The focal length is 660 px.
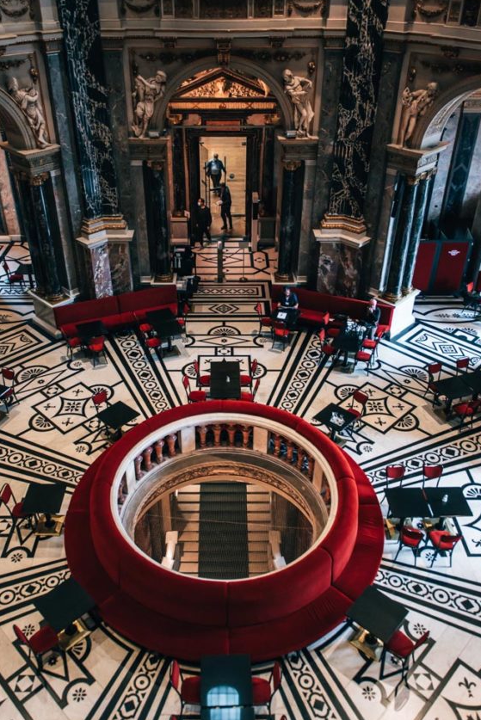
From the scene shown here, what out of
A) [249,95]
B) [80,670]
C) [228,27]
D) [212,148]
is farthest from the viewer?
[212,148]

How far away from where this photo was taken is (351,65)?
13941 millimetres

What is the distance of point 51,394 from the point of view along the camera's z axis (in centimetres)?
1342

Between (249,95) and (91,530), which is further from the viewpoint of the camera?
(249,95)

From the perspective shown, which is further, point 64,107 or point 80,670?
point 64,107

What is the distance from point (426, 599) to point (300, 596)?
77.3 inches

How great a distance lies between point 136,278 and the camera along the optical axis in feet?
53.8

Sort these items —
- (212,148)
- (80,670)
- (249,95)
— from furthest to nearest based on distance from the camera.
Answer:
(212,148), (249,95), (80,670)

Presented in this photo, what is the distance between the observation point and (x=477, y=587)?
383 inches

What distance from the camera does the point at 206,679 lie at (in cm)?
785

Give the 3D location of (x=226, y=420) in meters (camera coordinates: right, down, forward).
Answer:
(-0.25, 1.06, 11.71)

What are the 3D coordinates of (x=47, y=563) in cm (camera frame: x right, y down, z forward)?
(-289, 304, 989)

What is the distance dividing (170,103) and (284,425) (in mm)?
10874

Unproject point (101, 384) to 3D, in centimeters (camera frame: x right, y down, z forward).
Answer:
(-290, 50, 1372)

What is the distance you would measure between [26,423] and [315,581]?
6.51 metres

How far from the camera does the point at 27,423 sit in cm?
1263

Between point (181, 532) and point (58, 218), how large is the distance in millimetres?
7553

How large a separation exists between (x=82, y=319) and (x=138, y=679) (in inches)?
346

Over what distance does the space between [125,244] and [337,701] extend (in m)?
10.8

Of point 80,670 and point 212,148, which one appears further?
point 212,148

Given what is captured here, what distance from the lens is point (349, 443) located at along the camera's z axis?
12.3 meters

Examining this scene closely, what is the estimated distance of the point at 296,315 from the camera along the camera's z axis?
15.3m

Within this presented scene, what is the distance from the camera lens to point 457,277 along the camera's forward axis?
702 inches
